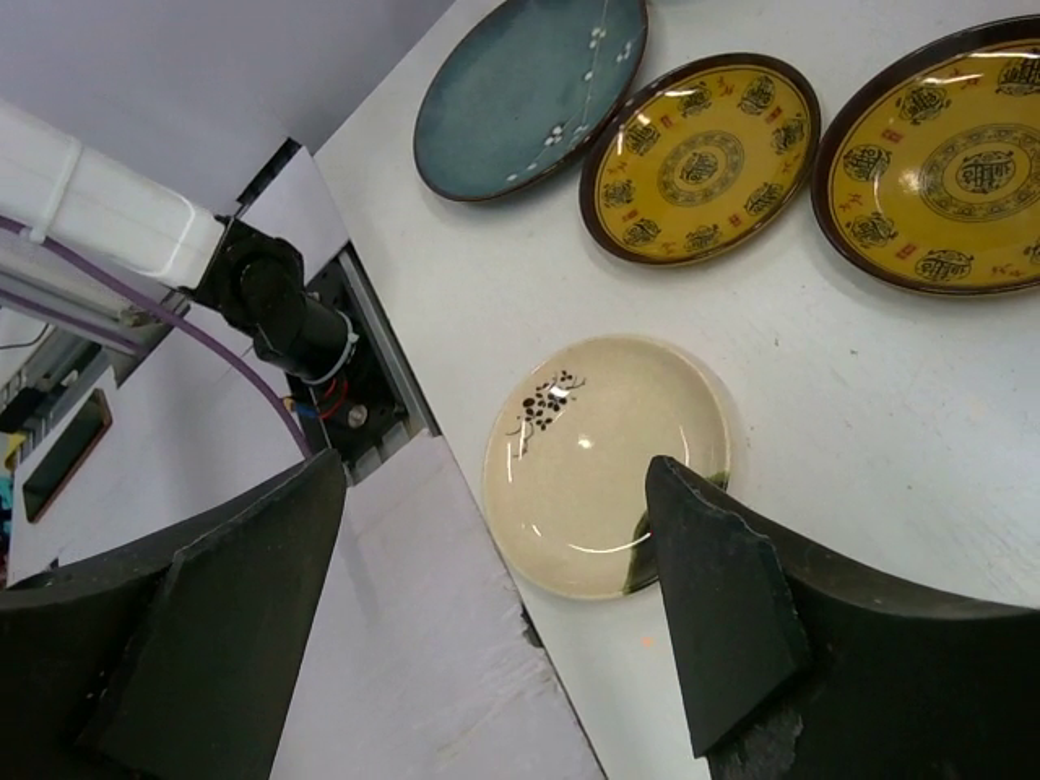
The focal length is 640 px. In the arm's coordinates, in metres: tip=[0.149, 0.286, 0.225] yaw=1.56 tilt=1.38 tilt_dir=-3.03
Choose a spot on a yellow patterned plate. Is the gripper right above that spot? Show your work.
Yellow patterned plate: pixel (702, 158)
Spot straight below the gripper: (739, 595)
Offset right in the picture ~ 0.020 m, ignoring height (the point only appears left of the landing spot because of the viewpoint)
Offset up in the picture ~ 0.262 m
Picture right, in the arm's axes = (cos(yaw), sin(yaw)) = (cos(1.56), sin(1.56)) = (0.011, 1.000)
Picture up, in the arm's axes = (-sin(yaw), cos(yaw)) = (-1.000, 0.011)
Move = offset right * picture right + offset up * picture up = 0.020 * (0.011, 1.000) + 0.262 * (-1.000, 0.011) = (-0.262, 0.023) m
New position = tip + move = (0.149, 0.286) + (-0.262, 0.023) = (-0.113, 0.309) m
Distance to move = sqrt((-0.262)**2 + 0.023**2) = 0.263 m
Lined up (within 0.02 m)? 0.263 >= 0.02, so no
